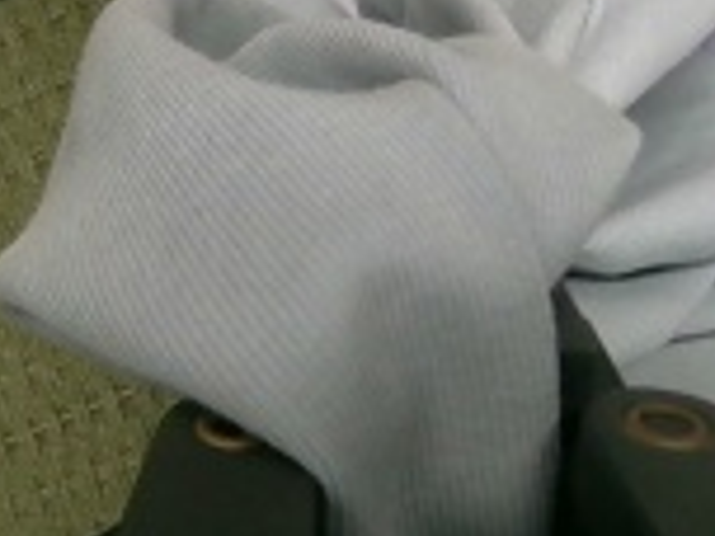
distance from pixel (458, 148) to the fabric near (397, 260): 1.1 centimetres
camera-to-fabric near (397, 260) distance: 7.8 centimetres
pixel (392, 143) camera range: 8.0 centimetres
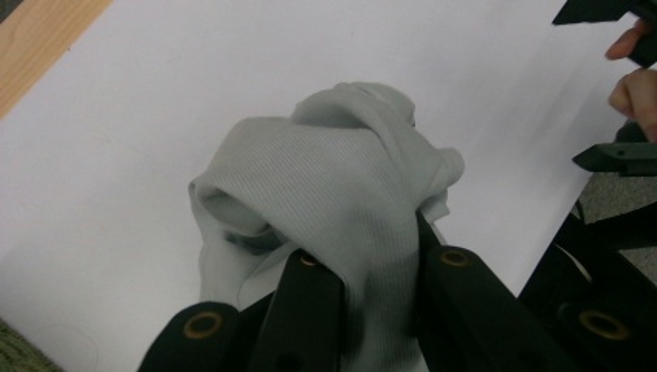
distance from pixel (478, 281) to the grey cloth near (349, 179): 3.4 centimetres
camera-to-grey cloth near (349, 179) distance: 7.9 centimetres
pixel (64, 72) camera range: 33.7 centimetres
